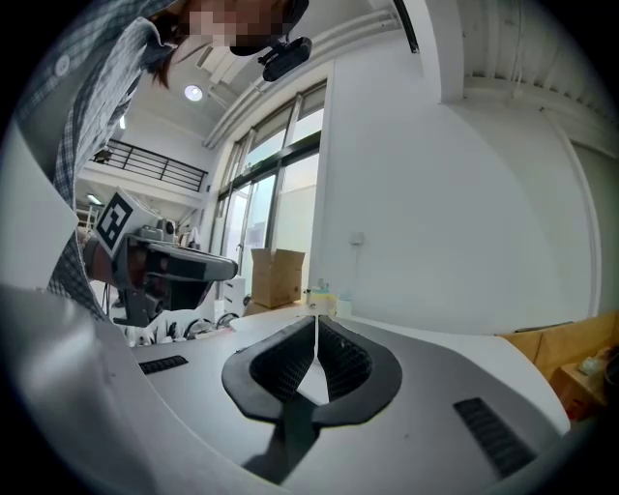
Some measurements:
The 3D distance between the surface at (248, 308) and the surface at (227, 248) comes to 241 centimeters.
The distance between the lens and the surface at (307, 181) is 183 centimeters.
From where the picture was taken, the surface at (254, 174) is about 258 centimeters away.
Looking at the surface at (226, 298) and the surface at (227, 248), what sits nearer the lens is the surface at (226, 298).
